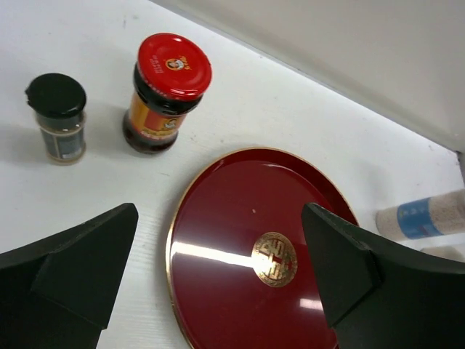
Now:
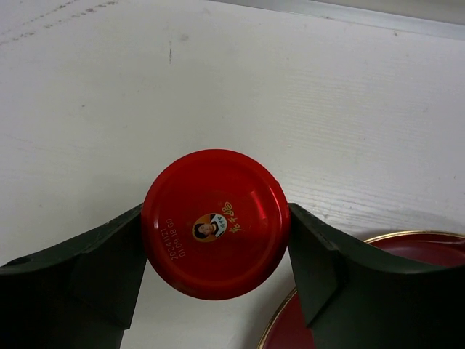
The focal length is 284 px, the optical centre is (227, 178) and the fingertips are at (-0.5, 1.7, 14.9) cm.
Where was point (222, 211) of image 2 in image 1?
[180, 59]
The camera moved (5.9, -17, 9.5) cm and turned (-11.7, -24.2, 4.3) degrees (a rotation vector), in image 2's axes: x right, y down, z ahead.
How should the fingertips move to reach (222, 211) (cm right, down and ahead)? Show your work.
In image 1: (180, 59)
Lens distortion: small
Without the rotation = (180, 59) rotated by (11.7, 24.2, -4.3) degrees = (291, -20)
Parallax in y = -20 − 211 = -231 px
Pixels from centre = -20 − 178 = -198 px
Depth = (focal length × move down − pixels from centre × move ahead) / parallax = (284 × (-17) − (-198) × 9.5) / (-231) = (-4828 − (-1881)) / (-231) = -2947 / (-231) = 12.8 cm
Right of the camera = (x − centre x) × depth / focal length = (222 − 227) × 12.8 / 284 = -0.2 cm
Down from the camera = (y − centre y) × depth / focal length = (211 − 178) × 12.8 / 284 = 1.5 cm
From the fingertips = (right, down, depth) − fingertips = (-0.2, 1.5, 12.8) − (-0.5, 1.7, 14.9) = (0.3, -0.2, -2.1) cm
Between the fingers? maybe
